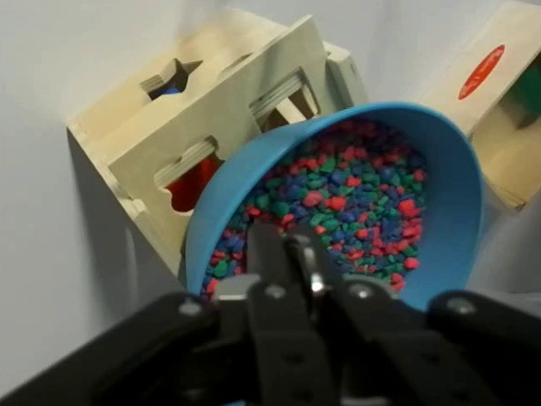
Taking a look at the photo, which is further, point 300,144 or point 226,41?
point 226,41

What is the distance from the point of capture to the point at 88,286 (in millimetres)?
460

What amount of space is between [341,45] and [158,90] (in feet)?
0.524

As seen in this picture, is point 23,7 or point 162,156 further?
point 23,7

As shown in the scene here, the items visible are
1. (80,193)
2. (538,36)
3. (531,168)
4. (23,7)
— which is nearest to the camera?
(23,7)

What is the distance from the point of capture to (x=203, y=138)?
31.3 cm

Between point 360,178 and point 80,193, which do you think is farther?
point 80,193

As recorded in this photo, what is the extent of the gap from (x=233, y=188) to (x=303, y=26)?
0.329ft

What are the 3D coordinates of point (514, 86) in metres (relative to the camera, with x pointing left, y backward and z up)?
(-0.215, -0.582, 0.104)

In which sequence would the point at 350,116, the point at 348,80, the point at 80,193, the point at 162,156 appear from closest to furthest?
the point at 350,116 < the point at 162,156 < the point at 348,80 < the point at 80,193

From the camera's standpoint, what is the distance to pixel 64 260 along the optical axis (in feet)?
1.439

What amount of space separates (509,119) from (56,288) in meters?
0.445

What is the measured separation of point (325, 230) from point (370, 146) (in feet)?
0.152

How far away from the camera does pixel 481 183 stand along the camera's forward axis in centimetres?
32.8

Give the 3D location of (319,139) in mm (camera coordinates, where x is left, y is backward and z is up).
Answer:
(-22, -284, 29)

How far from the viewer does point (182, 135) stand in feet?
0.993

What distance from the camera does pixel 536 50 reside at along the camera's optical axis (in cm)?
50.7

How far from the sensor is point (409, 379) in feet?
0.320

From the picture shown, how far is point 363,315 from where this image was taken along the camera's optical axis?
0.123m

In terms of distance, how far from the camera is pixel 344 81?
1.064ft

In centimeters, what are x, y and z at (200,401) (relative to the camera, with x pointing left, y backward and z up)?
(1.4, -12.3, -4.0)

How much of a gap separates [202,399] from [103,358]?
0.094 ft

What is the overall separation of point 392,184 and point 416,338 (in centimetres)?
22.2
